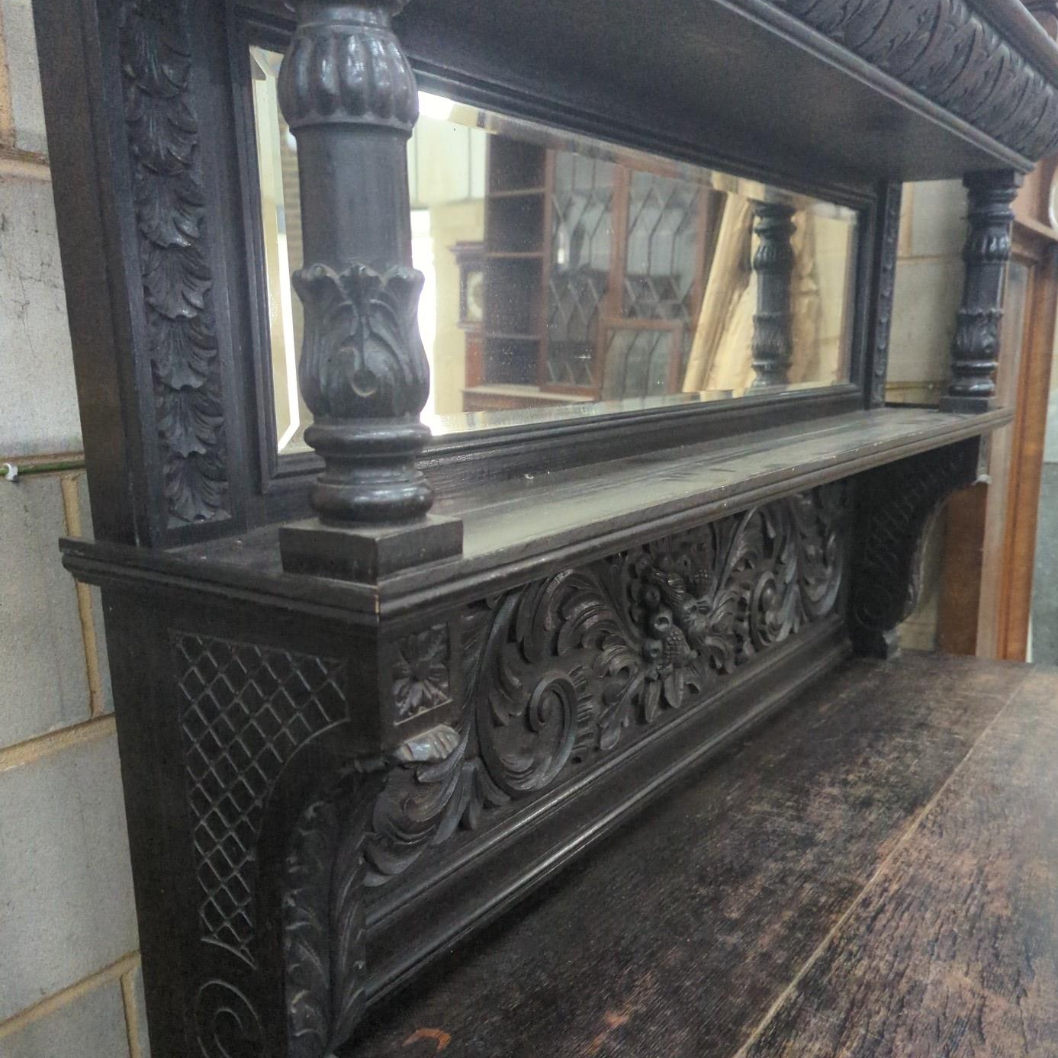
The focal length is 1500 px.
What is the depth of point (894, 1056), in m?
1.572
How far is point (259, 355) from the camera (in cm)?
143.8
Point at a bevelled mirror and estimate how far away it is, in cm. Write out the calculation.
Position in the image: (578, 274)
Edges: (265, 233), (850, 307)
Apparent size = √((850 - 265)² + (307 - 233)²) = 590 px
Actual size ≈ 75.3 cm
Distance = focal length · actual size / apparent size = 1500 · 75.3 / 590 = 191.4 cm
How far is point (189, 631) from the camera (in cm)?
136.9
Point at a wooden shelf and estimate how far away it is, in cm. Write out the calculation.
Position in the image: (563, 506)
Edges: (78, 577), (1008, 420)
Apparent size = √((1008 - 78)² + (577 - 420)²) = 943 px
Actual size ≈ 99.6 cm
Distance = focal length · actual size / apparent size = 1500 · 99.6 / 943 = 158.4 cm
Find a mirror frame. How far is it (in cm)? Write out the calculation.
Position in the image: (554, 434)
Edges: (246, 256), (869, 368)
Apparent size = √((869 - 246)² + (368 - 256)²) = 633 px
Actual size ≈ 76.0 cm
Distance = focal length · actual size / apparent size = 1500 · 76.0 / 633 = 180.1 cm
